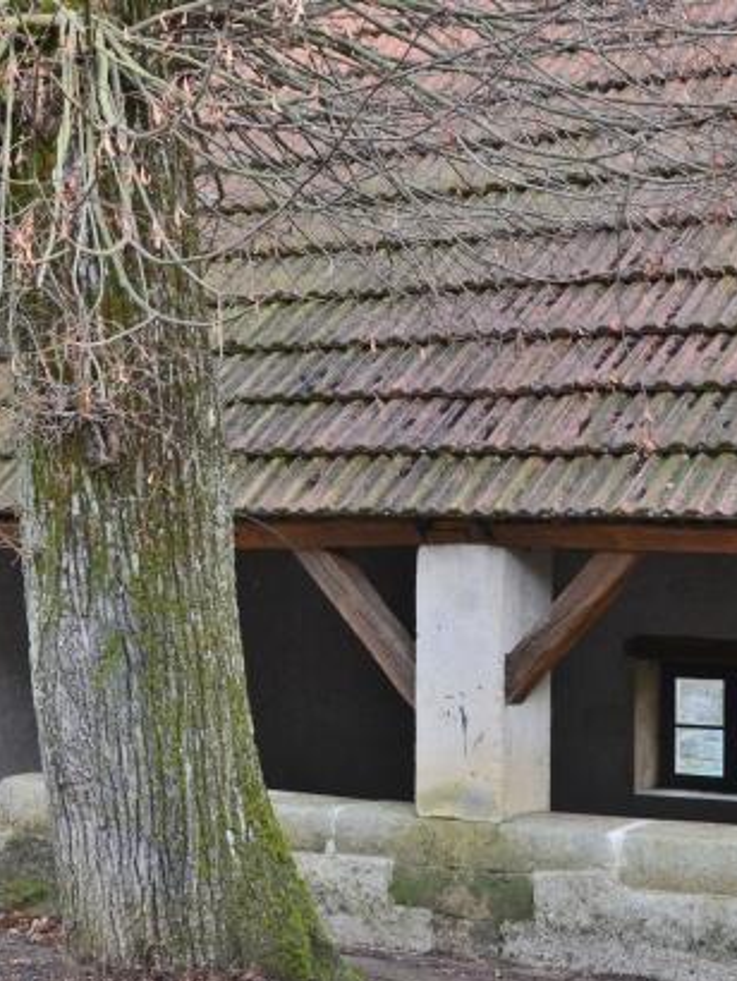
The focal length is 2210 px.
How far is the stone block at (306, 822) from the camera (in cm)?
901.6
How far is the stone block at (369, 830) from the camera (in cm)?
888.3
